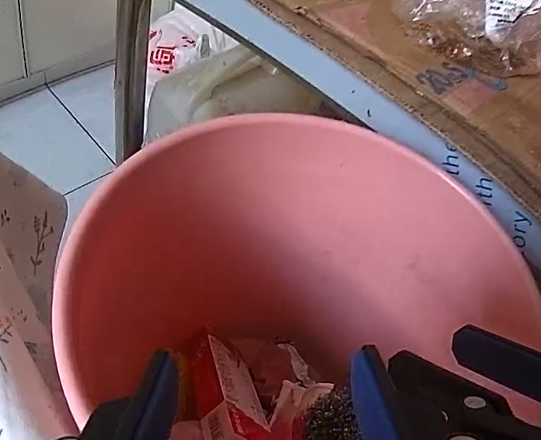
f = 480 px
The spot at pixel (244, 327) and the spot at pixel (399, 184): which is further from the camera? The spot at pixel (244, 327)
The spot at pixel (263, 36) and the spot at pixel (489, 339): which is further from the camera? The spot at pixel (263, 36)
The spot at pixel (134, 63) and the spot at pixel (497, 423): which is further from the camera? The spot at pixel (134, 63)
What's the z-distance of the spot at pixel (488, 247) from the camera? ~0.240 m
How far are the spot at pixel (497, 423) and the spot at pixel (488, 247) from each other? ~0.167 m
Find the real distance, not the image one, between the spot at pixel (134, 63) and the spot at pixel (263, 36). ~0.230 m
